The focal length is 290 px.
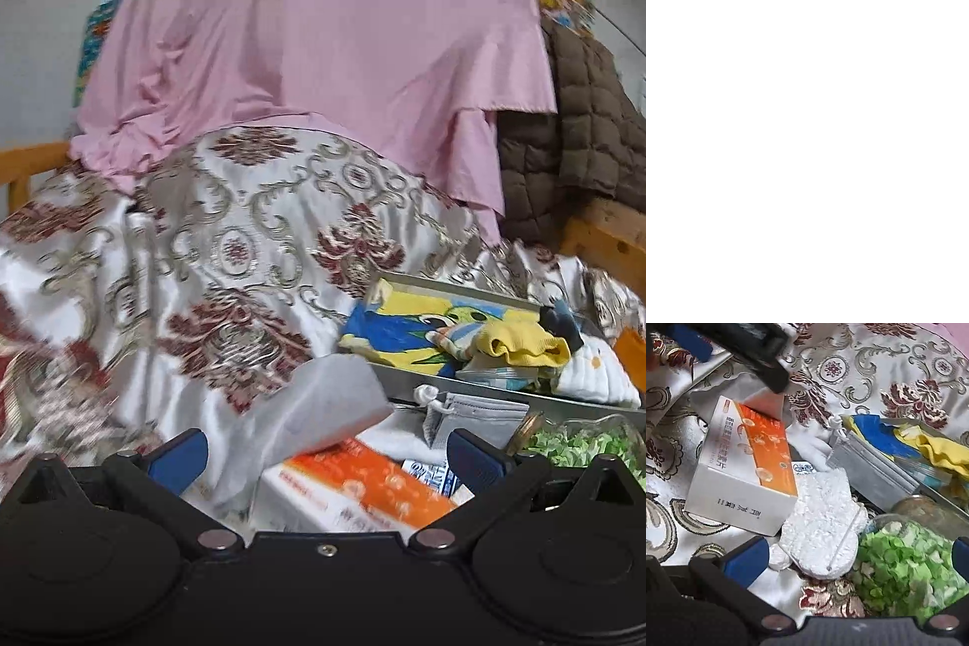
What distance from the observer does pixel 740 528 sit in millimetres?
214

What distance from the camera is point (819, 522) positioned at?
20.4cm

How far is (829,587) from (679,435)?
0.19m

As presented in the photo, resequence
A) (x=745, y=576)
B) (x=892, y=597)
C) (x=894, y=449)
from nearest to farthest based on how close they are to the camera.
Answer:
(x=745, y=576)
(x=892, y=597)
(x=894, y=449)

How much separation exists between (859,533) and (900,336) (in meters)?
0.65

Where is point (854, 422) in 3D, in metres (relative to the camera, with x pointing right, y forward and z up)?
(0.070, 0.415, 0.093)

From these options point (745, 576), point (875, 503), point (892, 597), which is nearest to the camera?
point (745, 576)

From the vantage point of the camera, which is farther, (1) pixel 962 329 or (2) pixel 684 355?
(1) pixel 962 329

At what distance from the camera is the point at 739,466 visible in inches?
7.79

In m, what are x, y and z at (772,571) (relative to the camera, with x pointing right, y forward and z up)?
(-0.026, 0.196, -0.061)

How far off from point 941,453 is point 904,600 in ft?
0.59

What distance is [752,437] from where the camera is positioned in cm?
24.0

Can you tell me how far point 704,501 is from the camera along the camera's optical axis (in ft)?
0.64

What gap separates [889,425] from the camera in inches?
18.42

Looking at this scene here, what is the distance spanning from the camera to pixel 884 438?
1.530 feet

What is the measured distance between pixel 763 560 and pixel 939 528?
171 mm

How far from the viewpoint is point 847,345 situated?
1.969 ft

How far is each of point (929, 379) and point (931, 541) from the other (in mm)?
520

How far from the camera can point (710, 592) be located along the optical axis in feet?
0.25

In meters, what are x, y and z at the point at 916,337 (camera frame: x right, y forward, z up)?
(0.282, 0.659, 0.399)

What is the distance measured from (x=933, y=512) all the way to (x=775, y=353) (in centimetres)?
19.9

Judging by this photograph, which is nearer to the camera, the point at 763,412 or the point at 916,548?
the point at 916,548

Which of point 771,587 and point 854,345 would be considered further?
point 854,345
